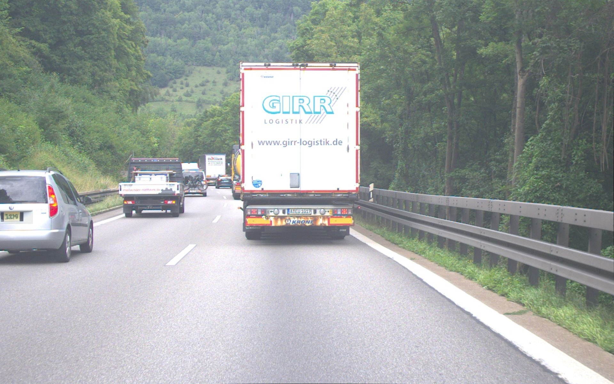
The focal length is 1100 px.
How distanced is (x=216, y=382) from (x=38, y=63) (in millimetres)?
69862

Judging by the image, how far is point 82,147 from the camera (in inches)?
2515

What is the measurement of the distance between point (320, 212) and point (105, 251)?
15.1 ft

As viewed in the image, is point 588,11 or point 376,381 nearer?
point 376,381

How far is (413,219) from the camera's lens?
2514cm

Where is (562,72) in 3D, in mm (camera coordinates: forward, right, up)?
(32109, 7541, 3377)

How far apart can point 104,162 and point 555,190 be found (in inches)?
1563

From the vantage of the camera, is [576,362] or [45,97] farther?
[45,97]

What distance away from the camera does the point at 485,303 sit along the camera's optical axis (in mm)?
12631

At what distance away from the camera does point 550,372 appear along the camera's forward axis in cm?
827

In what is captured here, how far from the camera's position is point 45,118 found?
194 feet

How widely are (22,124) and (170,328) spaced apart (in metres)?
43.0

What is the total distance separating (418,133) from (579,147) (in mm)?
27409

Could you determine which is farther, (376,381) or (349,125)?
(349,125)

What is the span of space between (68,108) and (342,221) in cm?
3998

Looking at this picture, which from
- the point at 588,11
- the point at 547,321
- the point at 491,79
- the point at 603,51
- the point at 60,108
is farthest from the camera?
the point at 60,108

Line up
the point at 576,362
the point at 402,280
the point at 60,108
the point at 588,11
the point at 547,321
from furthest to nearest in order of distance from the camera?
the point at 60,108, the point at 588,11, the point at 402,280, the point at 547,321, the point at 576,362

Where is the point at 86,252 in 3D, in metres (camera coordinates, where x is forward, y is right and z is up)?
(20.39, -4.07, -1.18)

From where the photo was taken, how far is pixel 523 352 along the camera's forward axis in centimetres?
930

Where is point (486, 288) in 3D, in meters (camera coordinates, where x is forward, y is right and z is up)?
(14.52, 2.41, -1.32)

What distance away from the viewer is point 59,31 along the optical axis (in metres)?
79.1

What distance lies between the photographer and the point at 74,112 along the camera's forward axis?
198 feet

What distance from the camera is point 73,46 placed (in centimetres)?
7976
